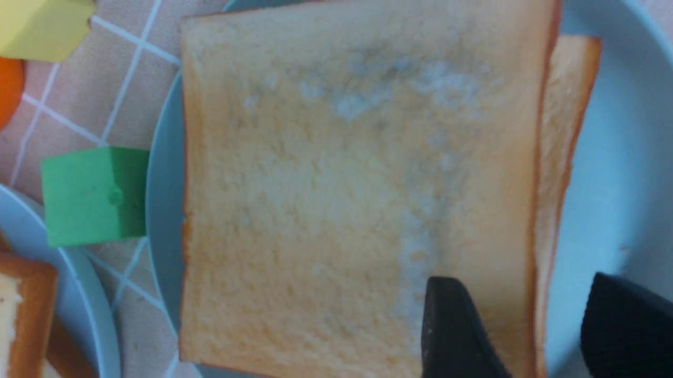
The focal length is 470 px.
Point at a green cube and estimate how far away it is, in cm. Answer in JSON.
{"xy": [94, 177], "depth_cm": 17.1}
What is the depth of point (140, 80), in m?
0.212
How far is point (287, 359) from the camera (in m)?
0.140
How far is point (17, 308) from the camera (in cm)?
18.3
